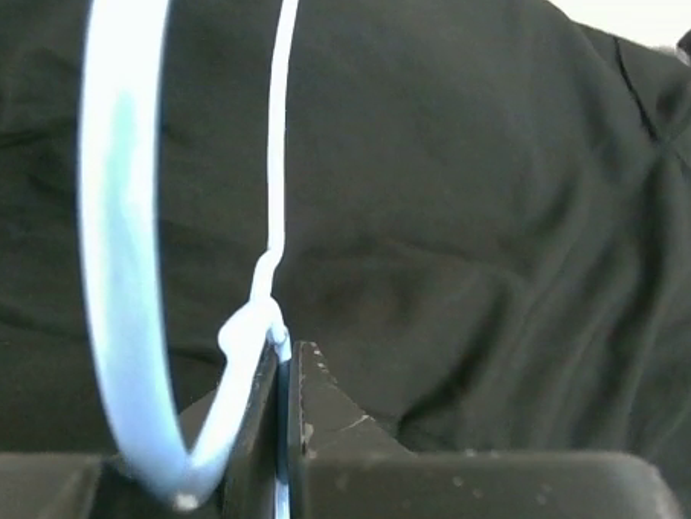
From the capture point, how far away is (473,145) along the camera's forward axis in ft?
0.931

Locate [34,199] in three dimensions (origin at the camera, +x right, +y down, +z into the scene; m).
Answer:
(-0.109, -0.021, 0.204)

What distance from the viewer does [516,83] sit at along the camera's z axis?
0.298m

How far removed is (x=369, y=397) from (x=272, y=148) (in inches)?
4.39

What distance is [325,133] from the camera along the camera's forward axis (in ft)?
0.835

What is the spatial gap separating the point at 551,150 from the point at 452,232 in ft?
0.230

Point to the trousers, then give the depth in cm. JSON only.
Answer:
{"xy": [482, 188], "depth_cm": 29.1}

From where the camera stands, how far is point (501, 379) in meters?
0.290

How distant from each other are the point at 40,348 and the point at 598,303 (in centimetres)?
26.4

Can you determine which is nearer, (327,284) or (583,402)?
(327,284)

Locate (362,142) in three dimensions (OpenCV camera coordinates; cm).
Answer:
(0.7, -5.0, 26.2)

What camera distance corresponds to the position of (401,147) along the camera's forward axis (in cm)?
26.9

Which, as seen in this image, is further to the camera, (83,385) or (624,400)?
(624,400)

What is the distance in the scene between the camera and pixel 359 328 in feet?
0.852

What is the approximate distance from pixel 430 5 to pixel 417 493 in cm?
28.0

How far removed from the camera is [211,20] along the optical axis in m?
0.233

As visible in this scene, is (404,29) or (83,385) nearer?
(83,385)

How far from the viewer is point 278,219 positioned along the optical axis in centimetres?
23.8
